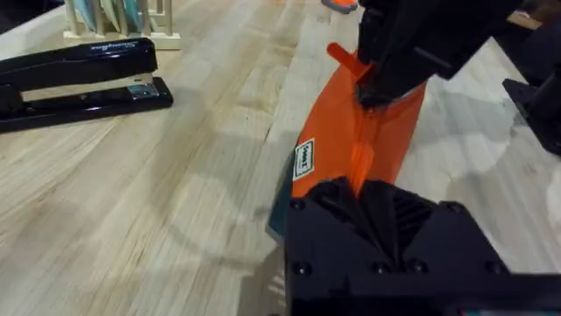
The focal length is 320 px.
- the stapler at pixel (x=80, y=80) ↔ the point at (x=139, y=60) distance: 5.2 centimeters
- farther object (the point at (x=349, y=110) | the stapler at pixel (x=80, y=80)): the stapler at pixel (x=80, y=80)
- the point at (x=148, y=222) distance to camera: 23.8 centimeters
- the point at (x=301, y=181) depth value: 24.0 centimeters
